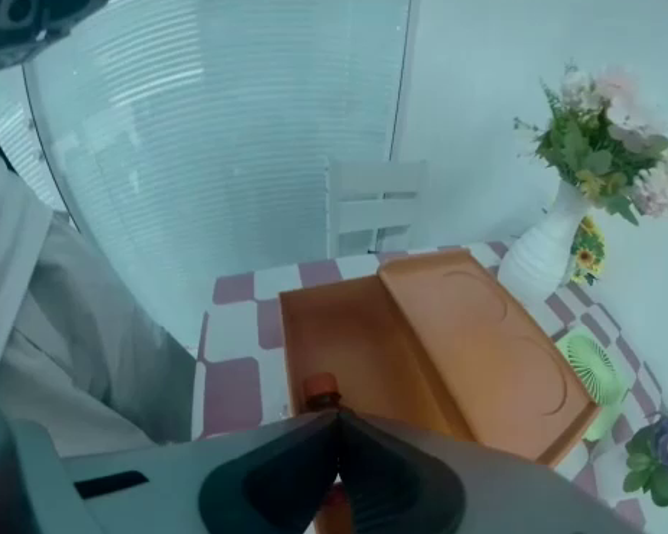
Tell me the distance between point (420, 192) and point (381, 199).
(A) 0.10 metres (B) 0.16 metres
B
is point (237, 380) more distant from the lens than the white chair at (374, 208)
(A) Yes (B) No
B
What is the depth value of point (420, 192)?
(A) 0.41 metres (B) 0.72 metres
B
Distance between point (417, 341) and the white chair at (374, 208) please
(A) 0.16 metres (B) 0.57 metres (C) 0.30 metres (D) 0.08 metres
B
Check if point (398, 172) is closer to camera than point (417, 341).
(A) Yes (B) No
B
